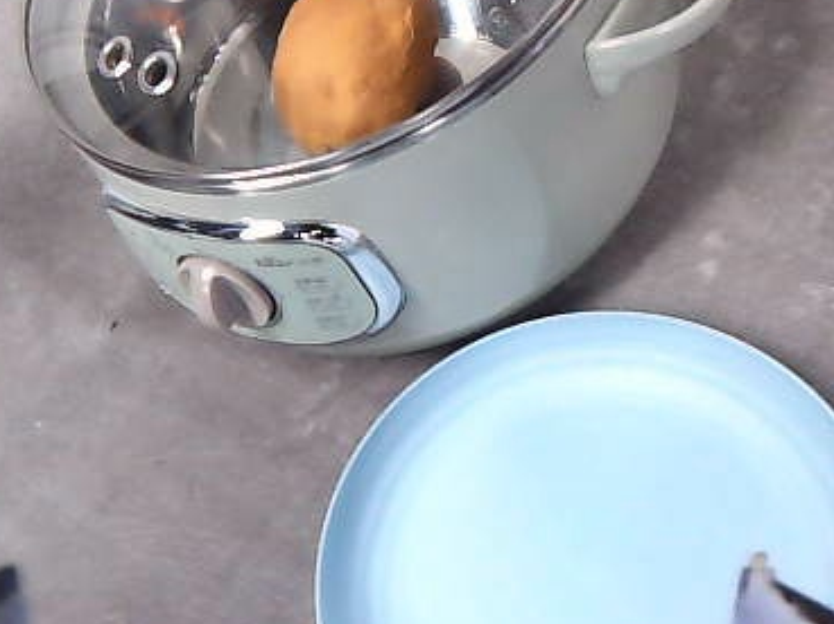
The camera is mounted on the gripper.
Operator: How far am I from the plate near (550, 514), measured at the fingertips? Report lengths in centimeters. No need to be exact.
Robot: 26 cm
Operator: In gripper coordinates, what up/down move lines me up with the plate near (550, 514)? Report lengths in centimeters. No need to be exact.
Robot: 11 cm down
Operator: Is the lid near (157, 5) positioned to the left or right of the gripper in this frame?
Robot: left
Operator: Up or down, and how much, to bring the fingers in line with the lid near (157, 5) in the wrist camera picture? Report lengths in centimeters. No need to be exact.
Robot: 7 cm up
